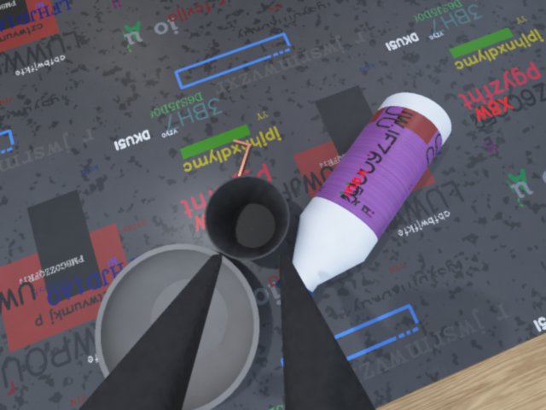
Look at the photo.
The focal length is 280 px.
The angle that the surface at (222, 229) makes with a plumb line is 13 deg.
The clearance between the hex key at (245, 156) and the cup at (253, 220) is 1.8 cm.
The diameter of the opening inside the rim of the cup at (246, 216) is 6.1 cm.
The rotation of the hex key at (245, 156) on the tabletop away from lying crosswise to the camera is 74 deg.
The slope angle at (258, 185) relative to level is 85 deg.
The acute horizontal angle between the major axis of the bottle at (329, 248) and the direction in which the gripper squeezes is 54 deg.
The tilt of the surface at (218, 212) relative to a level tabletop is 81 deg.
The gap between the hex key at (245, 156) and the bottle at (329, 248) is 7.0 cm.
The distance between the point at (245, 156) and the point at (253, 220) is 6.5 cm.
